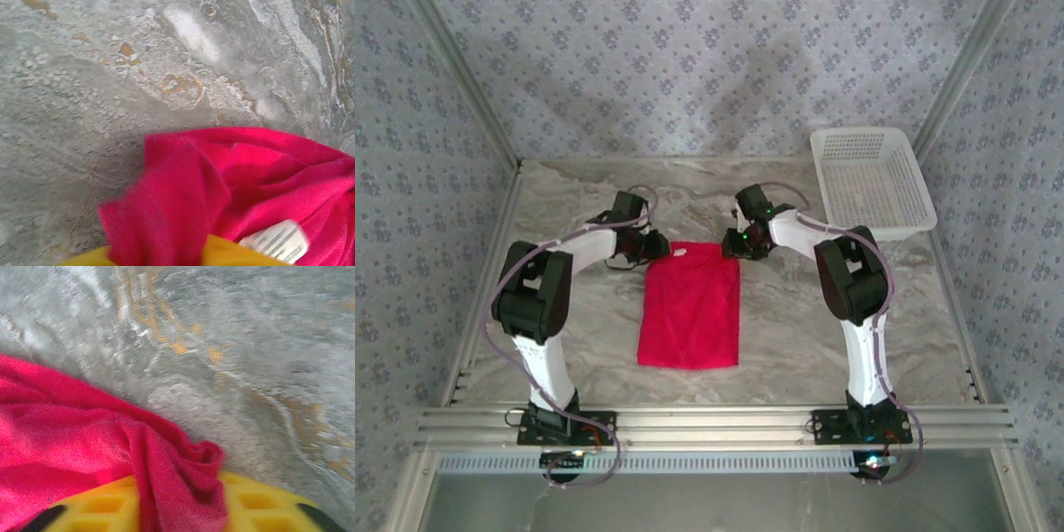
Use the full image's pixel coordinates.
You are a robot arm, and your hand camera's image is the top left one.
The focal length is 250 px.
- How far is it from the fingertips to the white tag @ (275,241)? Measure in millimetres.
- 46mm
